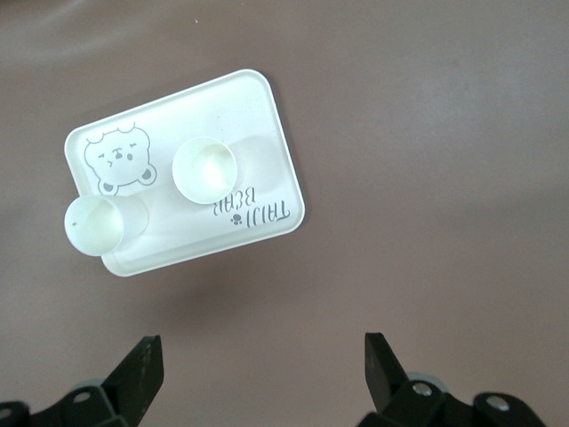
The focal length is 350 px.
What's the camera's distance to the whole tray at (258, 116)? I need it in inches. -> 18.0 in
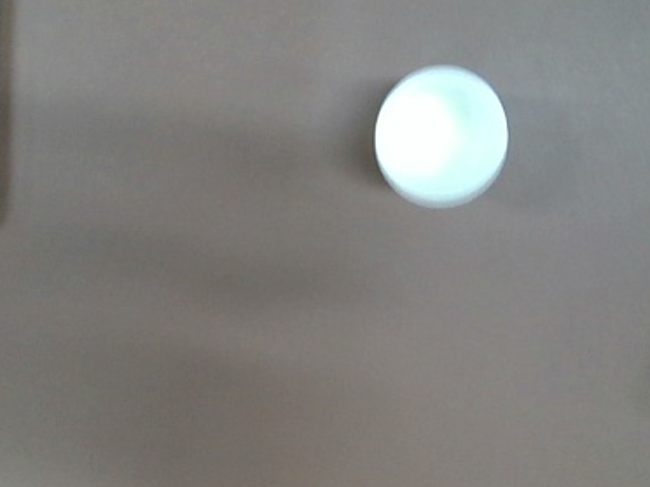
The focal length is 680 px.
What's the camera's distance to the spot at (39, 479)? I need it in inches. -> 22.2 in
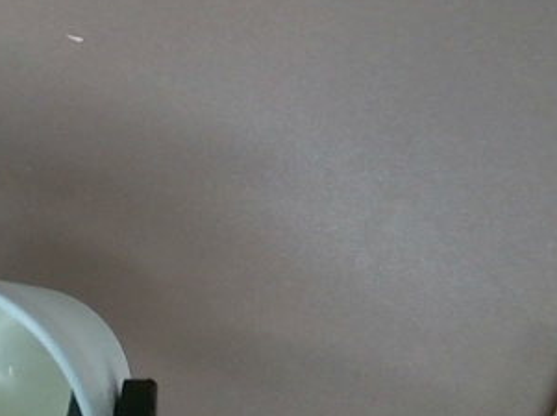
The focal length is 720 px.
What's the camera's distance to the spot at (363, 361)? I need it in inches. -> 11.3 in
